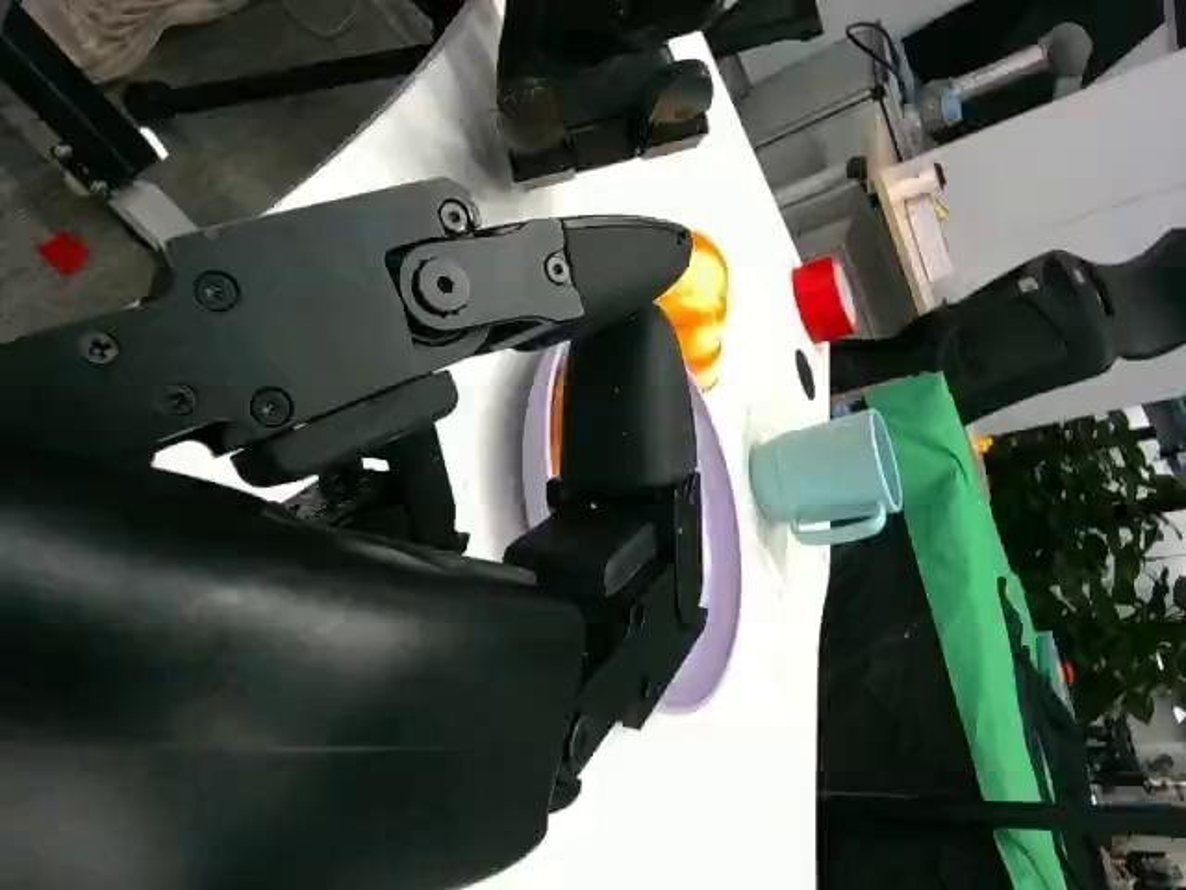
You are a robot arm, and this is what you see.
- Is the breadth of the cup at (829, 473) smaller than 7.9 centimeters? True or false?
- False
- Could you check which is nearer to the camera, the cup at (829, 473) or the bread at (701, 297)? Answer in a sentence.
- The bread sits closer.
